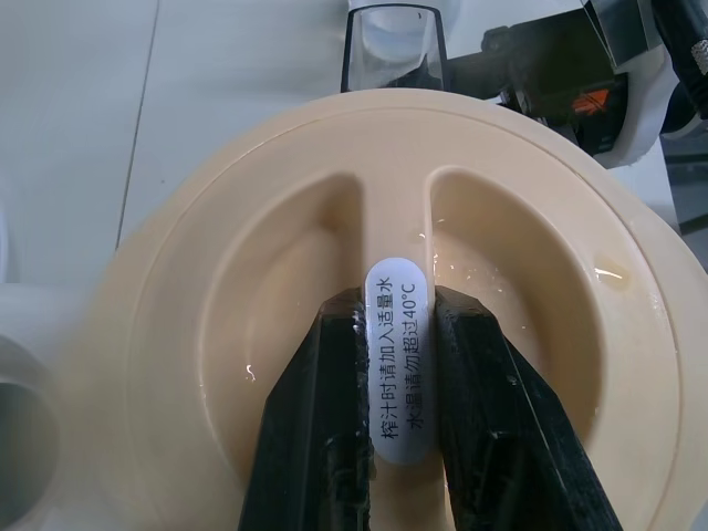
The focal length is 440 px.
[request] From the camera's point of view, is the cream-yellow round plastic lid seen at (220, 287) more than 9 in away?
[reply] No.
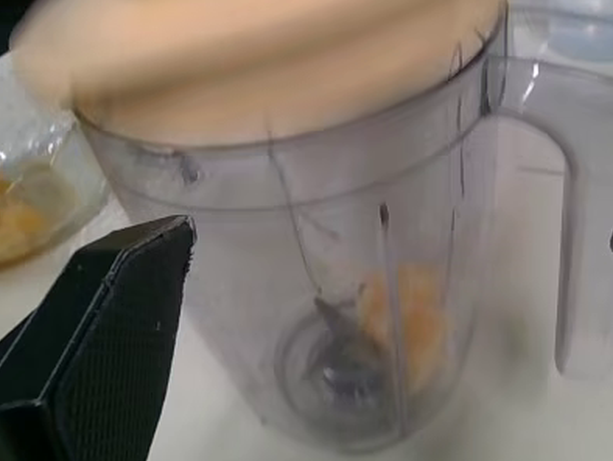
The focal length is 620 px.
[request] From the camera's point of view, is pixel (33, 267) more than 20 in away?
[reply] No.
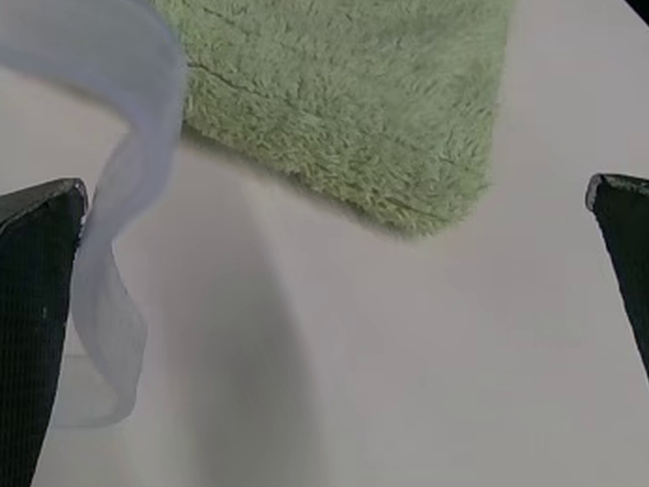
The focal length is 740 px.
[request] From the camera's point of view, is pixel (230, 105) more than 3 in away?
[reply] Yes.
